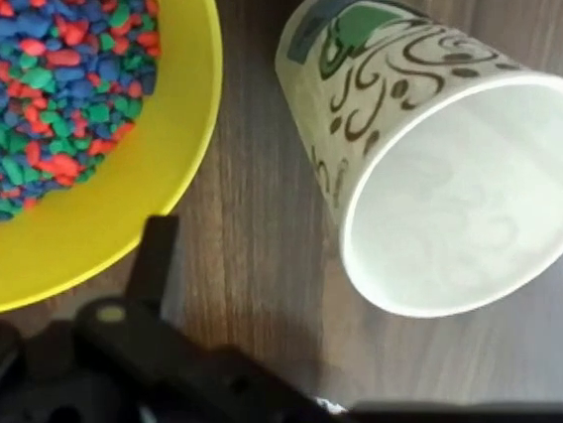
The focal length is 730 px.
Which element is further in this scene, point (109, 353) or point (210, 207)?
point (210, 207)

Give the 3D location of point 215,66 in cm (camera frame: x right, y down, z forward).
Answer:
(-2.1, -4.5, 22.2)

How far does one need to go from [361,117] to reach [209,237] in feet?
0.49

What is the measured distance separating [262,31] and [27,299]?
0.14m

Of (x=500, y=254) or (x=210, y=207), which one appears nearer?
(x=500, y=254)

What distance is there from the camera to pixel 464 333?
46.2 centimetres

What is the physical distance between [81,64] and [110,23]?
1.6 cm

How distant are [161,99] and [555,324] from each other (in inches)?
13.43

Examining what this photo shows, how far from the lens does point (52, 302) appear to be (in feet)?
1.14

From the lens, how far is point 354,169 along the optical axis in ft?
0.69

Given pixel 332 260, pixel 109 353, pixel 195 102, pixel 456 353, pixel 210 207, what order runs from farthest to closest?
pixel 456 353, pixel 332 260, pixel 210 207, pixel 195 102, pixel 109 353

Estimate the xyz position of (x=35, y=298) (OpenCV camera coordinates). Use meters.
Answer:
(-0.088, 0.031, 0.257)

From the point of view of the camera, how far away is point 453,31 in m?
0.24

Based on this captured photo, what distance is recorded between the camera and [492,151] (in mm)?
232

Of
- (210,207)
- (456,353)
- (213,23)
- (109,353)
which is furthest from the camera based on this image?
(456,353)

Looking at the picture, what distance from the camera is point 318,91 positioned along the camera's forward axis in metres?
0.25

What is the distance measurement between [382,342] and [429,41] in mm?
249

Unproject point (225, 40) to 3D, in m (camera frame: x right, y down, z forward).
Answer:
(-0.023, -0.070, 0.291)

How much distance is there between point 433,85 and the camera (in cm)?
20.5

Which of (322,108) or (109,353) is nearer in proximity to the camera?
(109,353)

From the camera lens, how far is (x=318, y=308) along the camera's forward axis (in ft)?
1.33

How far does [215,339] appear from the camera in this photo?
0.40 meters
